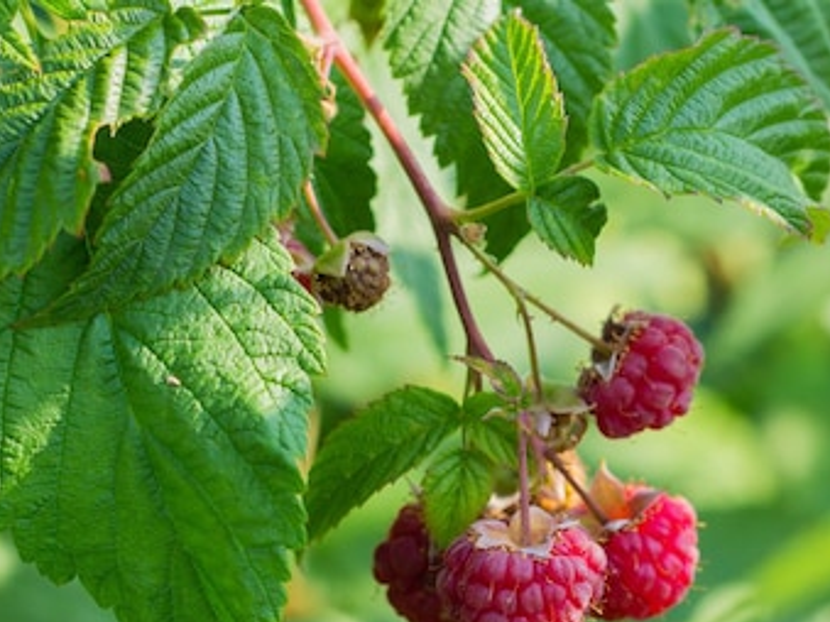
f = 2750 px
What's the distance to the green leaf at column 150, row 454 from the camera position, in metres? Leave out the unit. 0.301
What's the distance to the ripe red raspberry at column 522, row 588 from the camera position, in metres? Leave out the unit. 0.313
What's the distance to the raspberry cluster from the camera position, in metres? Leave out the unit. 0.330
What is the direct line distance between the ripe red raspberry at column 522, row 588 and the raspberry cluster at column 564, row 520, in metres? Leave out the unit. 0.020
